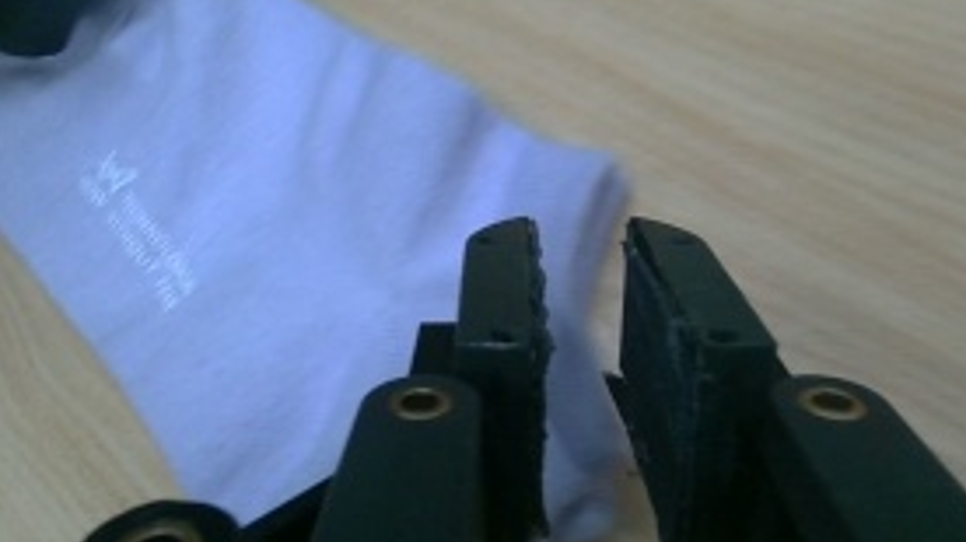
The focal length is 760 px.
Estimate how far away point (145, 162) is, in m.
0.166
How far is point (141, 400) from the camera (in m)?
0.139
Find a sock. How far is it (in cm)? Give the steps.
Pixel: (239, 173)
Endpoints: (171, 466), (395, 50)
Size in the image = √((395 - 171)² + (466 - 50)²) = 472 px
Actual size ≈ 9.3 cm
Distance = focal length · actual size / size in the image = 760 · 9.3 / 472 = 15.0 cm
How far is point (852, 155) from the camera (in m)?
0.143
